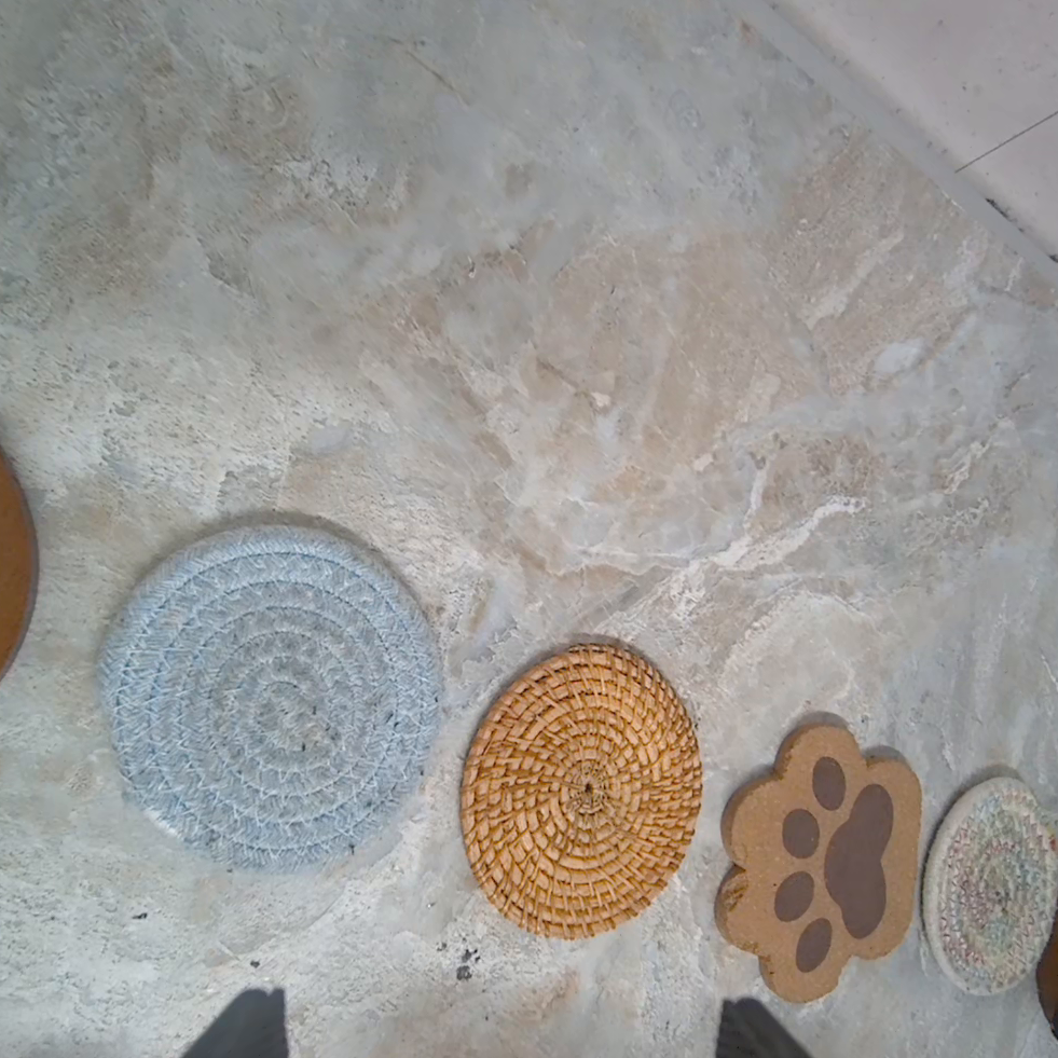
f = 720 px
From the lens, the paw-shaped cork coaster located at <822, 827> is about 0.327 m away.
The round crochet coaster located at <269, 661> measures 0.100 m across.
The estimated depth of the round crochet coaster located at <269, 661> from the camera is 0.231 m.
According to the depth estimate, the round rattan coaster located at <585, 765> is 0.279 m from the camera.
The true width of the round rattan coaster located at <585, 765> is 0.102 m.
